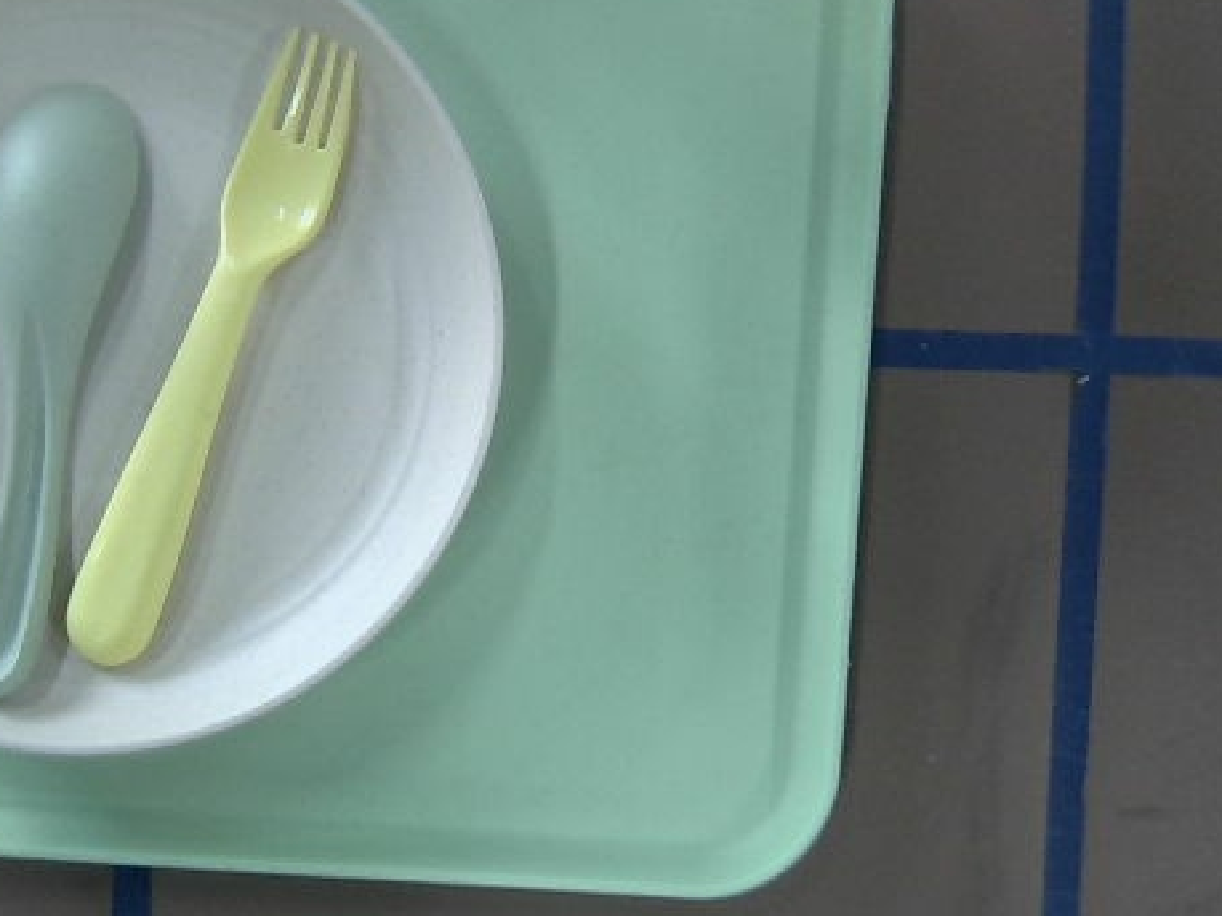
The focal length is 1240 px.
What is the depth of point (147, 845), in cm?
31.4
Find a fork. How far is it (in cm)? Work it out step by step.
Position in the image: (286, 171)
Edge pixels: (91, 662), (337, 46)
Apparent span = sqrt((337 - 91)^2 + (662 - 46)^2) = 663 px
Physical span: about 16.0 cm
Depth = focal length * physical span / apparent span = 1240 * 16.0 / 663 = 29.9 cm
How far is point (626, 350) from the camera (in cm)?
31.6
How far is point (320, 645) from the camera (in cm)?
29.7
